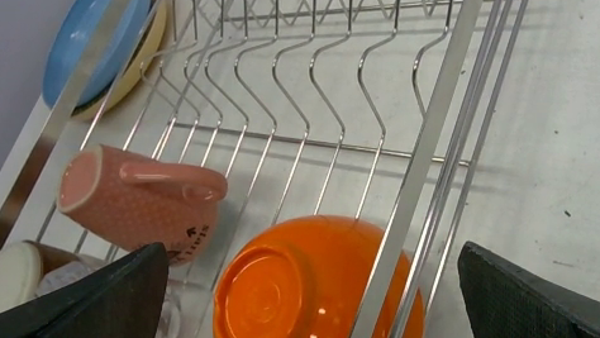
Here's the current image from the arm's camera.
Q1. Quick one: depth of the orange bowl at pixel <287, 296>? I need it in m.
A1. In camera coordinates, the orange bowl at pixel <287, 296> has a depth of 0.221 meters.

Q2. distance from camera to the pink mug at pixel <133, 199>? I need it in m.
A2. The camera is separated from the pink mug at pixel <133, 199> by 0.301 meters.

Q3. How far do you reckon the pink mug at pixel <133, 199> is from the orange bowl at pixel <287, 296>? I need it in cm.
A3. A string stretched from the pink mug at pixel <133, 199> to the orange bowl at pixel <287, 296> would measure 13.2 centimeters.

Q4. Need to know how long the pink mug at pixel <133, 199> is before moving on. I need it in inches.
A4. The actual length of the pink mug at pixel <133, 199> is close to 3.9 inches.

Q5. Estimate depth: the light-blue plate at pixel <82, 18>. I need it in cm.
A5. From the lens, the light-blue plate at pixel <82, 18> is about 61.4 centimeters away.

